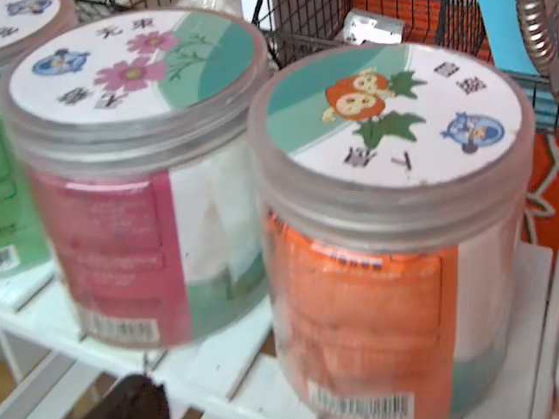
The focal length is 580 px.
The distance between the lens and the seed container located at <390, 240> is 5.7 inches.
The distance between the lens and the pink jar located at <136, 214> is 7.6 inches.
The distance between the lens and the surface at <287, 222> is 6.3 inches.
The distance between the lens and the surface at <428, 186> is 5.5 inches.
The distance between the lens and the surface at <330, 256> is 6.1 inches.
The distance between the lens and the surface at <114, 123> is 7.0 inches.
